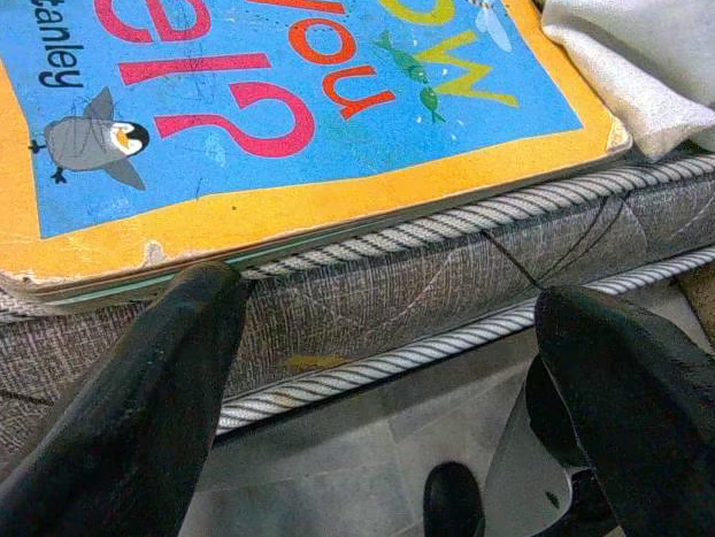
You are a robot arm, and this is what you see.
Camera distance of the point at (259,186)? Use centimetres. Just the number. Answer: 10.8
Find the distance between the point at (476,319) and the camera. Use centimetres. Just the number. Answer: 16.6
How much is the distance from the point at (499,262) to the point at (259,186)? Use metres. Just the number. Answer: 0.076
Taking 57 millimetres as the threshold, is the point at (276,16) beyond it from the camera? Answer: Yes
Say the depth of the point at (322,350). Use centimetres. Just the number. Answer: 13.6
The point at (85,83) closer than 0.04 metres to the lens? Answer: No
